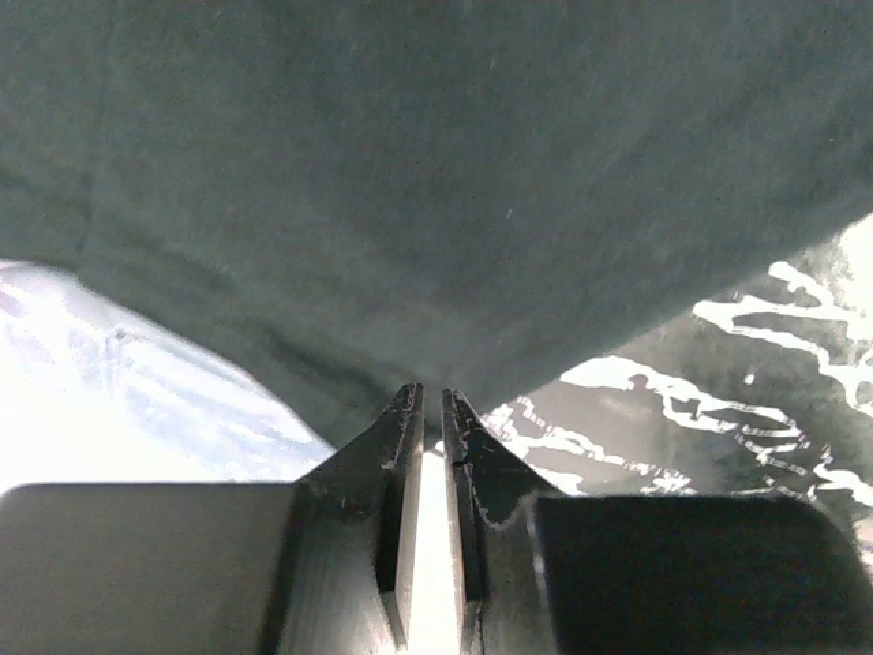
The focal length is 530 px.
> Would the gripper still be short of the black cloth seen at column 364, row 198 after advancing 5 centimetres in the direction it points? Return a boolean.
False
> Before grasping the black cloth, should you move the gripper right? Return a boolean.
False
